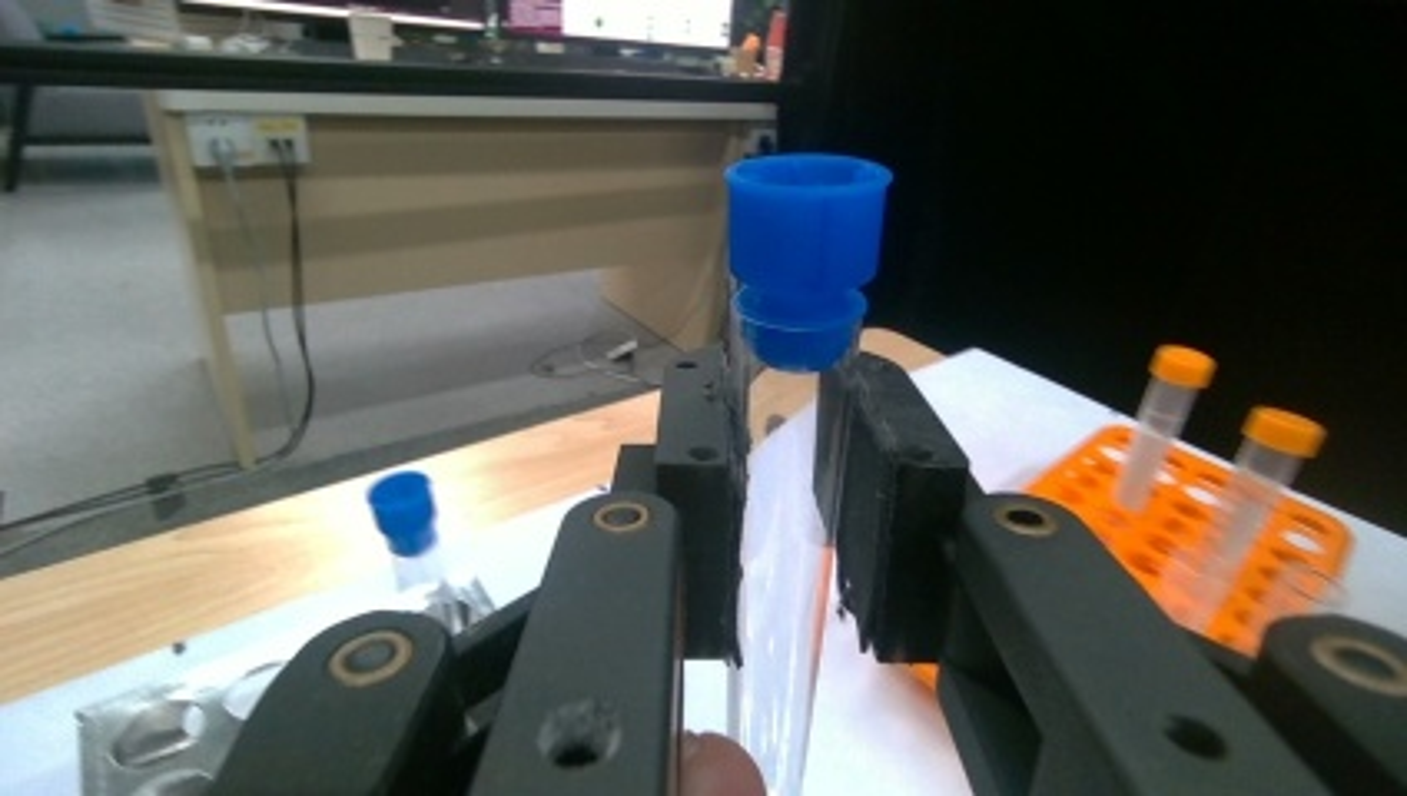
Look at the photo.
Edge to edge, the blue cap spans 1.6 centimetres.
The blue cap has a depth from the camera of 7.5 centimetres.
